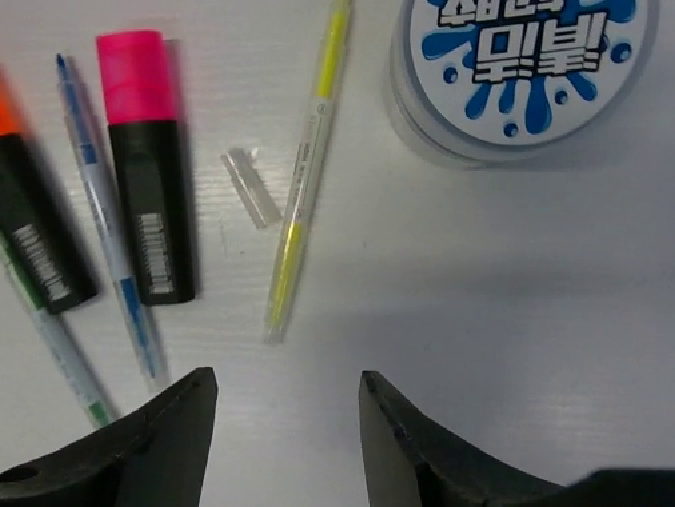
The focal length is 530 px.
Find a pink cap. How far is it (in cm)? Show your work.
Pixel: (131, 56)
Edge pixels: (131, 32), (142, 121)
Apparent size = √((142 − 131)² + (121 − 32)²) = 90 px
Actual size ≈ 3.2 cm
Distance from the camera = focal length × actual size / apparent size = 530 × 3.2 / 90 = 18.8 cm
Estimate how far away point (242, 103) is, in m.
0.21
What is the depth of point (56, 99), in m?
0.21
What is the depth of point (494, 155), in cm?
14.6
